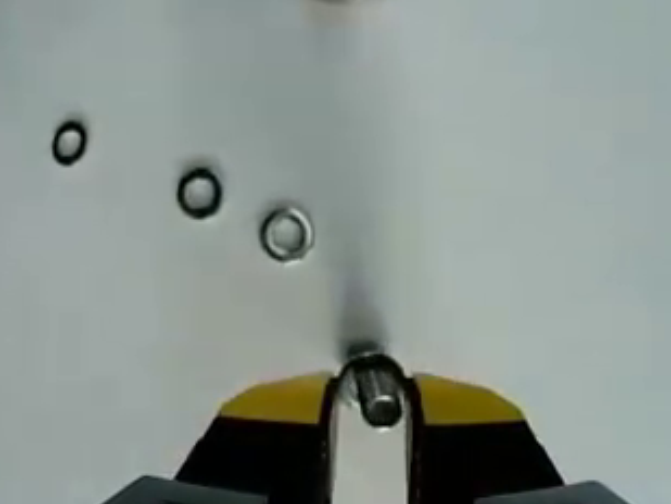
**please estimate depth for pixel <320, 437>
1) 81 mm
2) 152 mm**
1

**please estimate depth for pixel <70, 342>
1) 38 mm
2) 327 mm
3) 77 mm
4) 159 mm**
4

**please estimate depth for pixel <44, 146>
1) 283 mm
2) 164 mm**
2

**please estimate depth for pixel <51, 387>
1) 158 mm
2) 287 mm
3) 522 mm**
1

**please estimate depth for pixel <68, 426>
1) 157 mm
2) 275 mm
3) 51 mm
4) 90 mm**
1

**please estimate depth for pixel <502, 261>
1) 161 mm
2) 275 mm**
1

